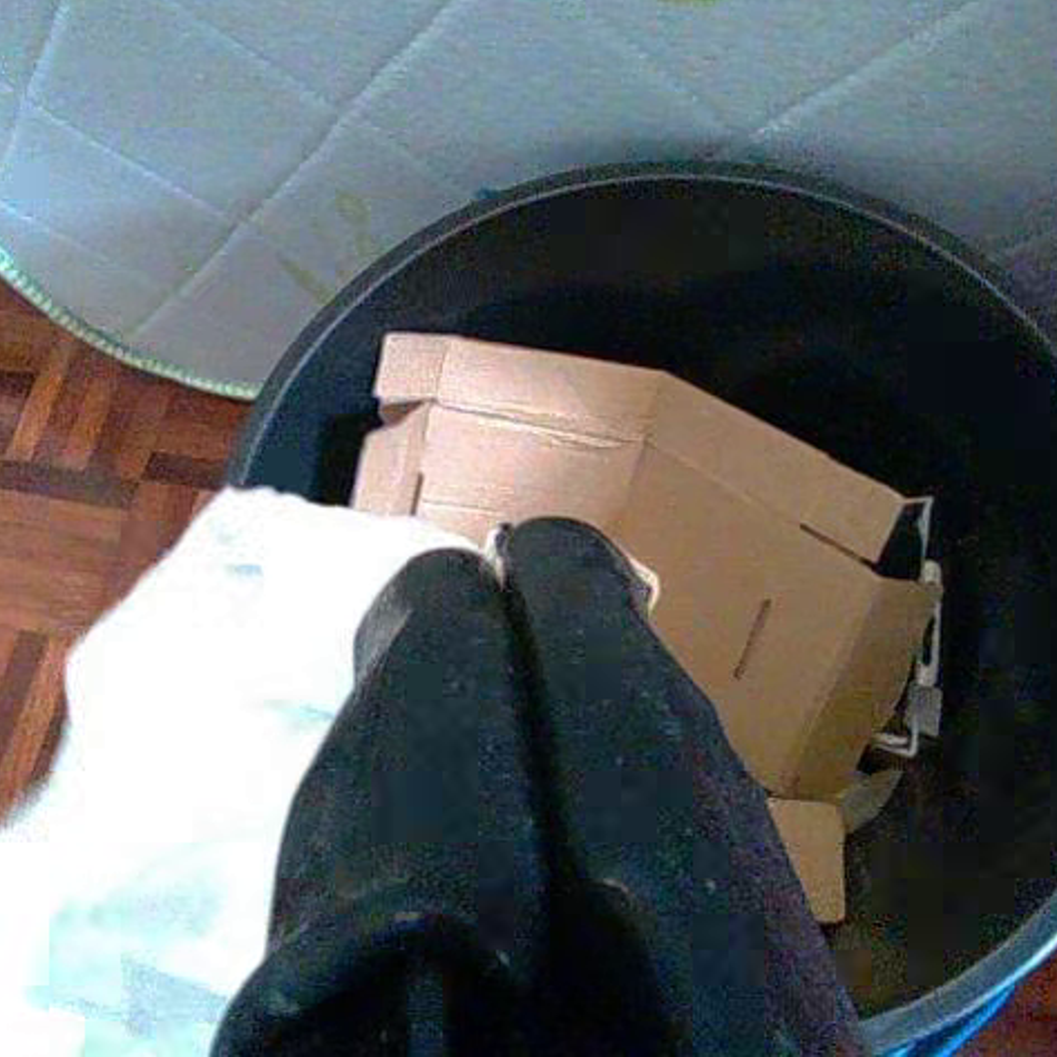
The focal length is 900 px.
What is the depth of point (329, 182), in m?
0.388
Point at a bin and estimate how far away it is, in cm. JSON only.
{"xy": [1015, 566], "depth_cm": 30.8}
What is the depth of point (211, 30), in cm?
31.8
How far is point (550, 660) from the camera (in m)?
0.067
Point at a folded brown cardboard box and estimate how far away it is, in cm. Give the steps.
Position in the image: (658, 532)
Endpoints: (380, 416), (905, 675)
Size in pixels = √((905 - 380)² + (675 - 416)²) = 585 px
Actual size ≈ 22.9 cm
Distance = focal length · actual size / size in pixels = 900 · 22.9 / 585 = 35.2 cm
